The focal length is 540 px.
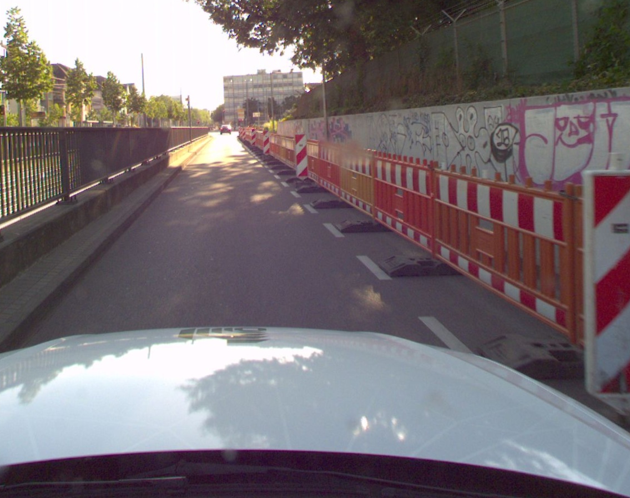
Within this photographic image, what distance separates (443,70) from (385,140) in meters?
2.58

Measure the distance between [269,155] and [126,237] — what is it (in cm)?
1747

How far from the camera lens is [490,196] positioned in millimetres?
4687

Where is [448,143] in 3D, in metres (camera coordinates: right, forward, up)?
(2.75, 12.00, 2.25)

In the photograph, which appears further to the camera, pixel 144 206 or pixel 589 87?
pixel 144 206

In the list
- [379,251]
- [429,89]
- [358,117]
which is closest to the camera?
[379,251]

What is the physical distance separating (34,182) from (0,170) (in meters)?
0.83

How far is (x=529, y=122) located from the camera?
8852 millimetres

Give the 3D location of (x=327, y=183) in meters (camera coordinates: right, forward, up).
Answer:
(0.20, 11.32, 1.33)

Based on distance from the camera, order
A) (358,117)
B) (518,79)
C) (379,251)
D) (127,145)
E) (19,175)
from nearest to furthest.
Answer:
1. (19,175)
2. (379,251)
3. (127,145)
4. (518,79)
5. (358,117)

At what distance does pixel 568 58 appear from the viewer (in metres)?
10.4

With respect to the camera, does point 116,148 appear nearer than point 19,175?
No

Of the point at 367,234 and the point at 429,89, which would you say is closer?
the point at 367,234

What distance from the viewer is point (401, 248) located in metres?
6.94

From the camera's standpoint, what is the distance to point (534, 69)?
1154 cm

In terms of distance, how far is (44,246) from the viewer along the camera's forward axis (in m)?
5.40

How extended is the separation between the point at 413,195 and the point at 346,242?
45.8 inches

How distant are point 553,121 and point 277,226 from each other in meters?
4.23

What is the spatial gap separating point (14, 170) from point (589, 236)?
4.79m

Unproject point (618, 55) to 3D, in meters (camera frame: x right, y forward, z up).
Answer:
(4.80, 9.26, 3.12)

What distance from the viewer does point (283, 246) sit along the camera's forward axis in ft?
22.5

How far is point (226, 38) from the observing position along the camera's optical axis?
30118 mm

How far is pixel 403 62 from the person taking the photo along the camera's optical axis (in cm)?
1901
